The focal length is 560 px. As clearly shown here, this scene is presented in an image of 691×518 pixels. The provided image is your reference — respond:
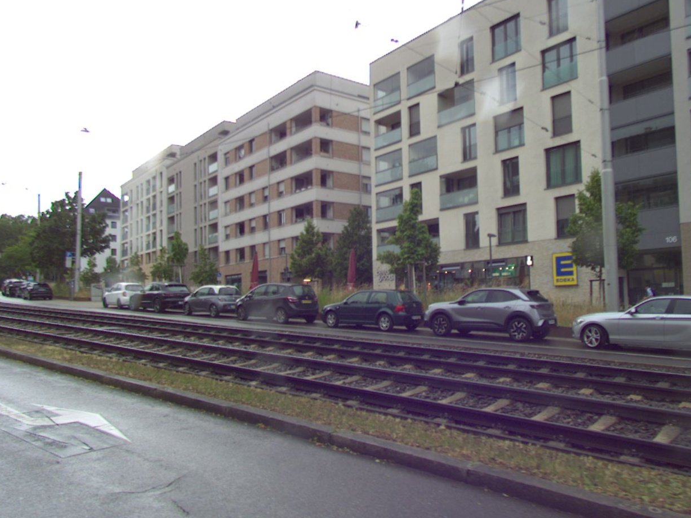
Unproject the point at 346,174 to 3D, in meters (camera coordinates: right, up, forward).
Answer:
(0.07, 7.85, 53.98)

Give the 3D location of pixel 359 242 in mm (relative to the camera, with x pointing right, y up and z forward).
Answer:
(1169, 1390, 48739)

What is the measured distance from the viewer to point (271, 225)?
58.3 meters

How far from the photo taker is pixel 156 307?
29.5m

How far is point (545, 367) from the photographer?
402 inches

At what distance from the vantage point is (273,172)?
5859 cm

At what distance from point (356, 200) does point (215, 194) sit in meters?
23.4

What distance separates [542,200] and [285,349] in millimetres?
23949

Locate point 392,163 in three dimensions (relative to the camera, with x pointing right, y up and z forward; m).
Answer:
(3.82, 7.61, 46.13)

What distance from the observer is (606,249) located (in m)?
18.6

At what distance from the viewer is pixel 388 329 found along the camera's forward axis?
18946 mm

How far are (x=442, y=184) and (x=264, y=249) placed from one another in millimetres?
25846

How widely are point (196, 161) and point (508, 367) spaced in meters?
69.9

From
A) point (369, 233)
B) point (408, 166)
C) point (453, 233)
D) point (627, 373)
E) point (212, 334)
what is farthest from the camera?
point (369, 233)

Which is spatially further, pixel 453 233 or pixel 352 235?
pixel 352 235

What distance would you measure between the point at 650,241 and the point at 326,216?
34819 millimetres

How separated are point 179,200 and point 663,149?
65605 millimetres

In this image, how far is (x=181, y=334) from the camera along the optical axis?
15.9 metres

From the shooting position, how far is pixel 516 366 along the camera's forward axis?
34.8 feet

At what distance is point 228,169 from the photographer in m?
66.8

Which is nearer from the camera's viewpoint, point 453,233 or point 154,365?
point 154,365

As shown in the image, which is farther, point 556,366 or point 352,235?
point 352,235

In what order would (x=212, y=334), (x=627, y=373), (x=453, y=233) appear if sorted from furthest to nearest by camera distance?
(x=453, y=233) > (x=212, y=334) > (x=627, y=373)
